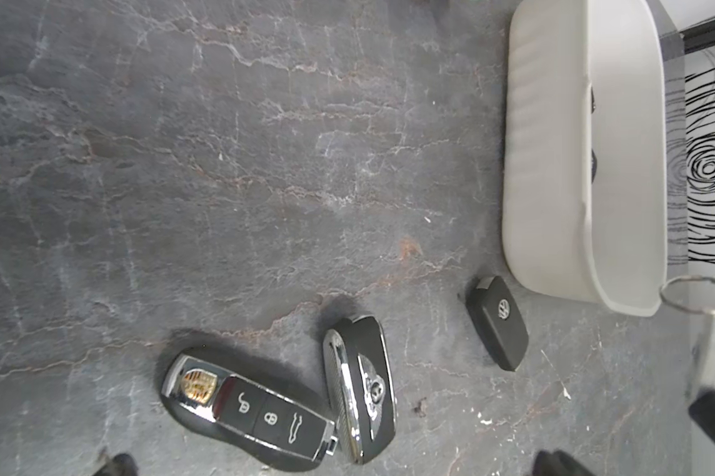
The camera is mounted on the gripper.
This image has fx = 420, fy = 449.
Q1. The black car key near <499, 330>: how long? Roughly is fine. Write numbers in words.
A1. seven centimetres

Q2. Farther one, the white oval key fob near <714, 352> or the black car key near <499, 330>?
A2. the black car key

